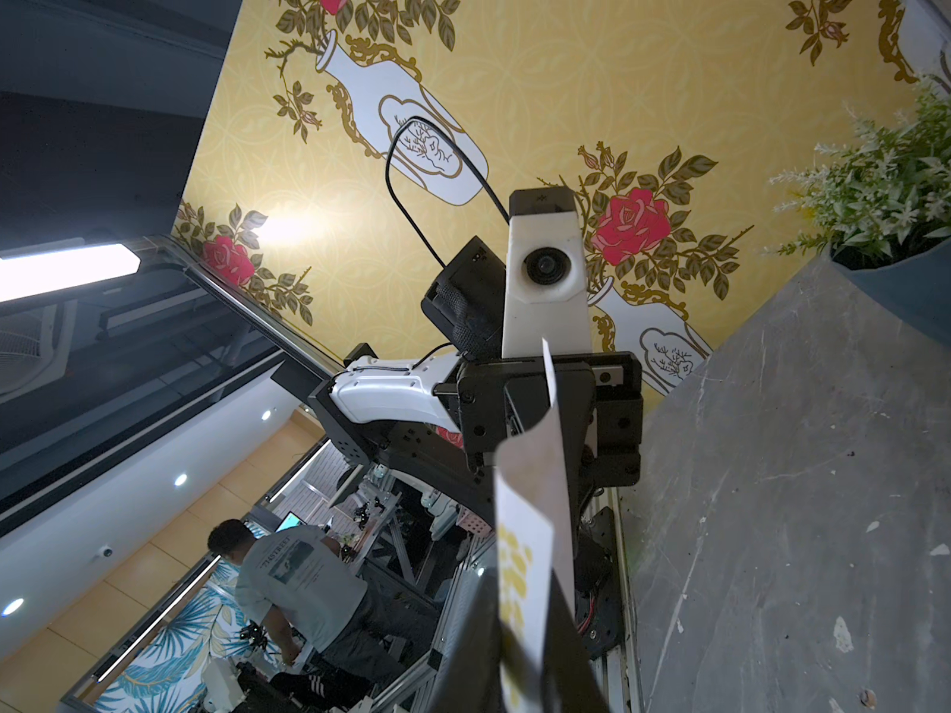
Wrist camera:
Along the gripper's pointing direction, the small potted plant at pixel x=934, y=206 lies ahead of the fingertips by 20.6 cm.
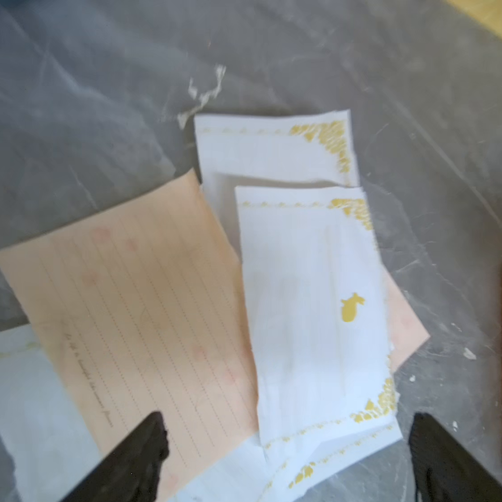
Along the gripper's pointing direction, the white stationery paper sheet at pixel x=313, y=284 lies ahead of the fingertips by 10.4 cm.
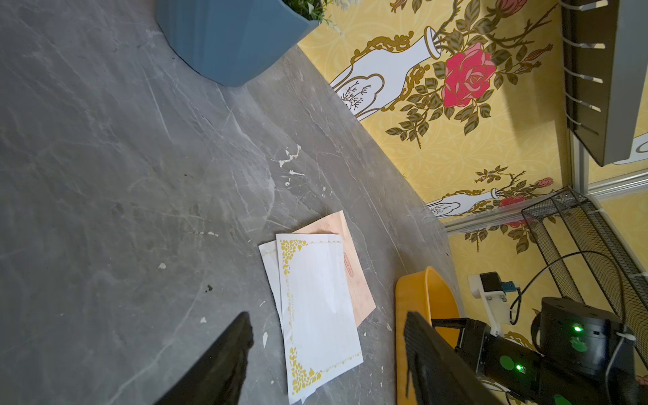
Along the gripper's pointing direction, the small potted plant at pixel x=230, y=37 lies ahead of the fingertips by 17.2 cm.
